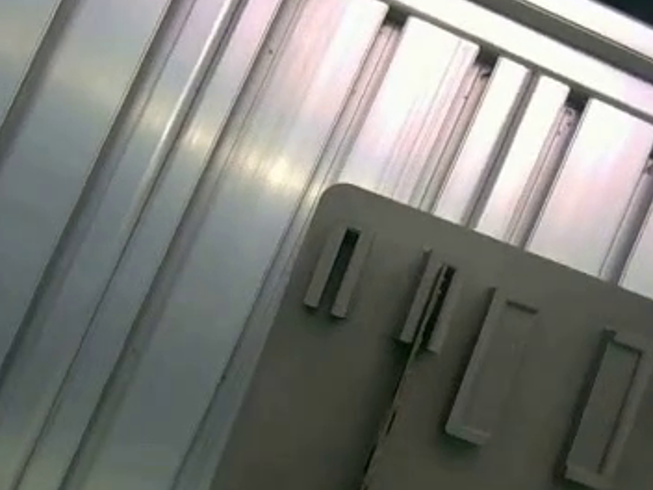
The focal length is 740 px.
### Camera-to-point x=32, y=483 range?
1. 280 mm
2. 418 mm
1.

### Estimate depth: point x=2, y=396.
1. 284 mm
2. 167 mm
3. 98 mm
1.

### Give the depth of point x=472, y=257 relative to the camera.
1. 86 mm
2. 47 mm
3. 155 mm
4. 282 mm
4.

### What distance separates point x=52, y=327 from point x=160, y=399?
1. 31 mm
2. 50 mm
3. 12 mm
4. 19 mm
2.

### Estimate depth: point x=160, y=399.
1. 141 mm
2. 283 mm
2.

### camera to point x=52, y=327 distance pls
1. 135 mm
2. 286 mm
2.

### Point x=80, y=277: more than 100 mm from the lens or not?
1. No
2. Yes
2.

